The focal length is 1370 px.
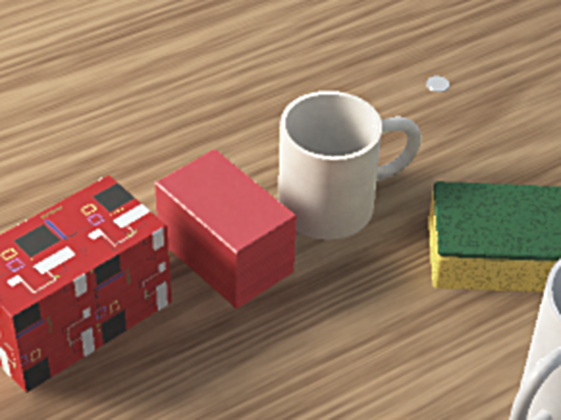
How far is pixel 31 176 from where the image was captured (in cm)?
102.4

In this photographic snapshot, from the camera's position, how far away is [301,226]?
0.984m

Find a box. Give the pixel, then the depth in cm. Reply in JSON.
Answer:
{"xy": [226, 228], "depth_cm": 91.2}

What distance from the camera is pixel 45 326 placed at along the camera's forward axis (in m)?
0.859

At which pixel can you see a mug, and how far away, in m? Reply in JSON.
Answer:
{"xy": [336, 182], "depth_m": 0.945}

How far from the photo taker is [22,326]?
84.3cm

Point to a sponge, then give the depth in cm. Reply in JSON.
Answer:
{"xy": [502, 234], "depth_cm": 94.0}

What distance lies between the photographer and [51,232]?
88.0 centimetres

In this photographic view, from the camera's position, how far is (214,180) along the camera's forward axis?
3.095ft
